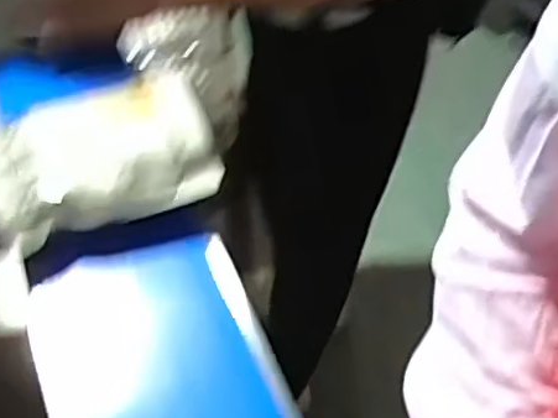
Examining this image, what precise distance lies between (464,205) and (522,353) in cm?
7.4

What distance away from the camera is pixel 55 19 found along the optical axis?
2.492 feet

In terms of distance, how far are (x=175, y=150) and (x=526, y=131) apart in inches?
12.04

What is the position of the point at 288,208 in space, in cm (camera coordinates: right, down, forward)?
(2.0, -0.1, 146.8)

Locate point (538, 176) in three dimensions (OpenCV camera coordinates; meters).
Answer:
(0.113, -0.014, 0.324)

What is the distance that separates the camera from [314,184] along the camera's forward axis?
56.90 inches

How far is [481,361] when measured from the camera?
34.3 centimetres

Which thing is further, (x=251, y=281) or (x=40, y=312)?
(x=251, y=281)

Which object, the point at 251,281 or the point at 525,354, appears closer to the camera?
the point at 525,354

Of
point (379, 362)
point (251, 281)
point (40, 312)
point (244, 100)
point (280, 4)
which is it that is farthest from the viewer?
point (251, 281)

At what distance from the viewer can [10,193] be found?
0.552 meters

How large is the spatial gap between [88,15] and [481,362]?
58.1cm

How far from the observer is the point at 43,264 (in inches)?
21.84

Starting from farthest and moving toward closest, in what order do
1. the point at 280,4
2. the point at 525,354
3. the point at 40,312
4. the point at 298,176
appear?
1. the point at 298,176
2. the point at 280,4
3. the point at 40,312
4. the point at 525,354

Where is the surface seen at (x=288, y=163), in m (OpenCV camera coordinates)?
(0.019, -0.088, 1.418)

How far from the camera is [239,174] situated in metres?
1.402

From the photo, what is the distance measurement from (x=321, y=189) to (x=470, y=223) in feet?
3.595

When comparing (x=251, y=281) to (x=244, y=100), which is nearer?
(x=244, y=100)

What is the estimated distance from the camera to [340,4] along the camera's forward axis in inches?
32.45

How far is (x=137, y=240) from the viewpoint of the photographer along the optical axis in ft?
1.861

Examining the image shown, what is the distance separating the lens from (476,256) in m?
0.352

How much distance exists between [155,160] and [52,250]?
10.5 cm

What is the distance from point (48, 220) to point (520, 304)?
1.116 feet
